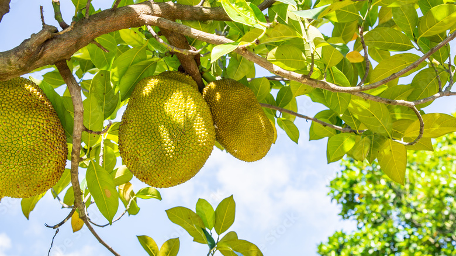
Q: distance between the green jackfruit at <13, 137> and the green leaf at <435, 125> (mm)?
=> 1033 mm
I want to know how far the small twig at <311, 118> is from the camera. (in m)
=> 1.671 m
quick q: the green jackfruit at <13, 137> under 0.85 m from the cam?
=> no
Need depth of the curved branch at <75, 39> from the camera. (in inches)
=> 50.6 in
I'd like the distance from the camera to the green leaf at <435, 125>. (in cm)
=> 142.3 cm
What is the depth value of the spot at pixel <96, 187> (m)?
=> 1.412 m
